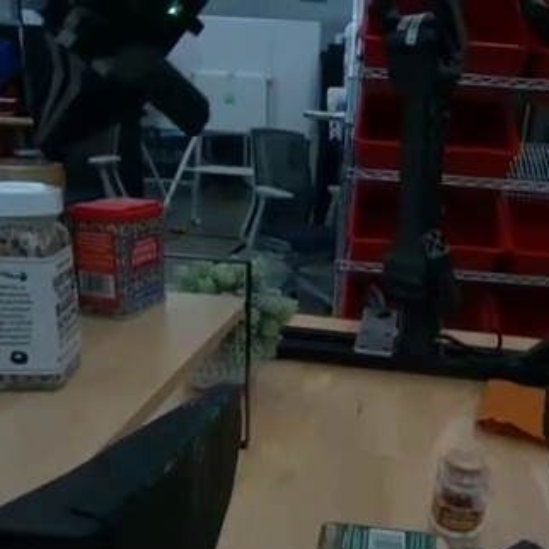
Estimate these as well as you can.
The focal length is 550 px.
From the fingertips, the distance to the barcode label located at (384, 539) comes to 27cm.
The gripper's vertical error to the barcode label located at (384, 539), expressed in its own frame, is 20cm down.
